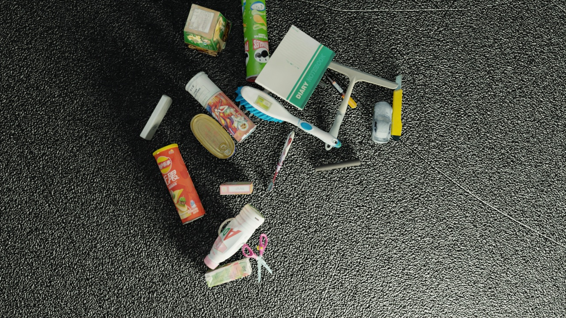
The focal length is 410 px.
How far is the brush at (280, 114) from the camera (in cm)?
111.9
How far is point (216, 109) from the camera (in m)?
1.09
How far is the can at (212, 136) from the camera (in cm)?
113.7
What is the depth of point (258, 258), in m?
1.11
